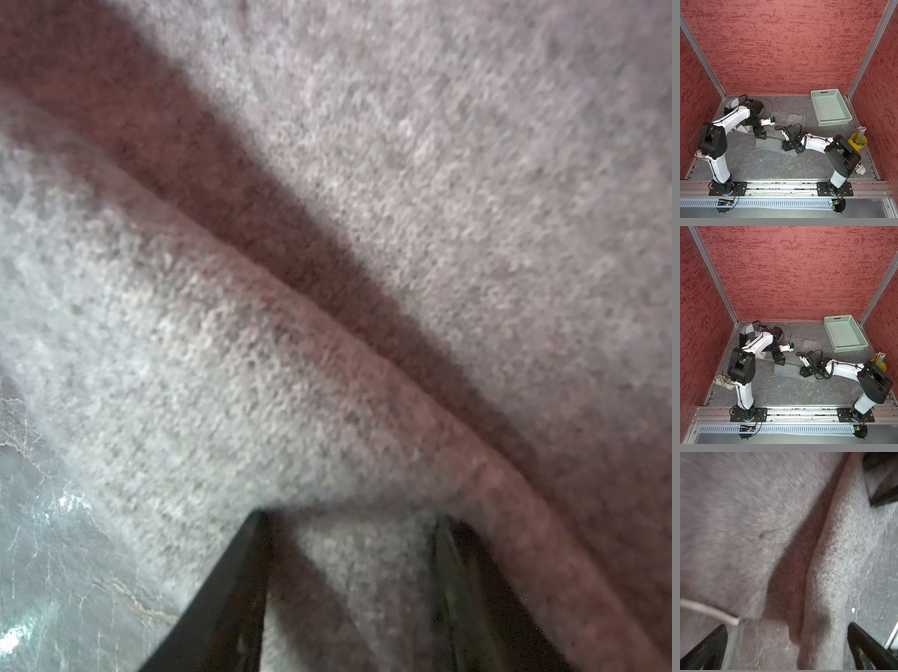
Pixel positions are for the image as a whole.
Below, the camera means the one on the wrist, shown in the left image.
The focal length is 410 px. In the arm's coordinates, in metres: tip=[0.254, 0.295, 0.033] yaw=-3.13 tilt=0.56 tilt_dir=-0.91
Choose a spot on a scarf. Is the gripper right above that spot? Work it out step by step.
Scarf: at (528, 200)
Where the gripper would land: (349, 537)
Gap right in the image ≈ 0.038 m
Gap up in the image ≈ 0.074 m
Image right, in the arm's axes = (cos(yaw), sin(yaw)) = (cos(-3.13), sin(-3.13)) = (-1.000, -0.012)
Image up, in the arm's axes = (-sin(yaw), cos(yaw)) = (0.012, -1.000)
Move = gap right * image right + gap up * image up = 0.038 * (-1.000, -0.012) + 0.074 * (0.012, -1.000) = (-0.037, -0.074) m
Goal = tip + move = (0.254, 0.295) + (-0.037, -0.074) = (0.217, 0.221) m
Length of the move = sqrt((-0.037)^2 + (-0.074)^2) = 0.083 m
Lined up (within 0.02 m)? 0.083 >= 0.02, so no
